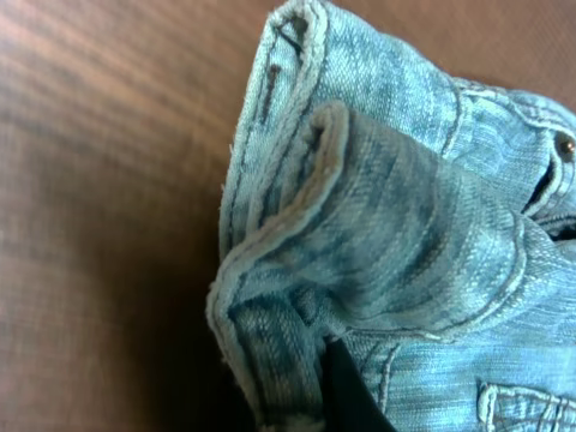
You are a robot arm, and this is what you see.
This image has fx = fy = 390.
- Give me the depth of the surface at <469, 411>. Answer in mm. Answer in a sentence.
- Looking through the camera, the surface at <469, 411> is about 122 millimetres away.
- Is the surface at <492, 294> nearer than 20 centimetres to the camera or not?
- Yes.
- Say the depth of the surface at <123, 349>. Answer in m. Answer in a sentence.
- In this image, the depth of the surface at <123, 349> is roughly 0.086 metres.
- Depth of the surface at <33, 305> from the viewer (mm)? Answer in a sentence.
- The surface at <33, 305> lies at roughly 76 millimetres from the camera.
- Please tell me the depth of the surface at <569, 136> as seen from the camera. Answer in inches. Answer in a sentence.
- The surface at <569, 136> lies at roughly 4.5 inches from the camera.
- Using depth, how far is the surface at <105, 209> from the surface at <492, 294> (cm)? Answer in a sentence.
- The segment joining the surface at <105, 209> and the surface at <492, 294> has a length of 8.3 centimetres.
